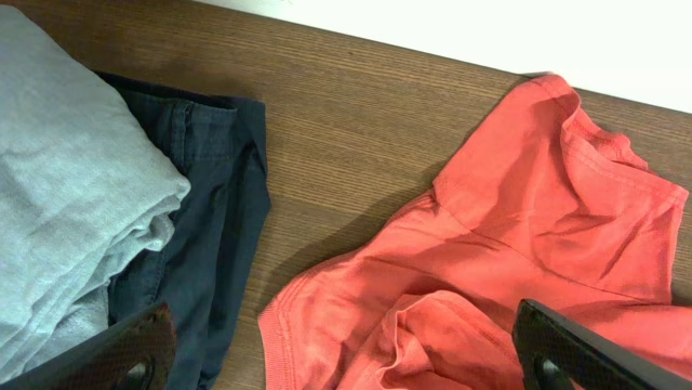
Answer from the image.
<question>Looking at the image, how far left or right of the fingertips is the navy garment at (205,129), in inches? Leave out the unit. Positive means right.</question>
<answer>-3.8</answer>
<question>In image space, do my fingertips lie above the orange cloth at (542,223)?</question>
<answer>No.</answer>
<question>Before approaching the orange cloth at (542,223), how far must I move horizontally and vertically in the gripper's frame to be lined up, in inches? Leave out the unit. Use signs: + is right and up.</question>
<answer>[6.3, -2.9]</answer>
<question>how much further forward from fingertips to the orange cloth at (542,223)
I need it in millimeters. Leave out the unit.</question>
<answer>176</answer>
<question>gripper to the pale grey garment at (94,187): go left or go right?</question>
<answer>left</answer>
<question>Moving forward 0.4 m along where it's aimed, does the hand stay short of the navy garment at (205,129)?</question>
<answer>No.</answer>
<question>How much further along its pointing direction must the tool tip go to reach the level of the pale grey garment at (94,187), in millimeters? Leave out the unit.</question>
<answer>106</answer>
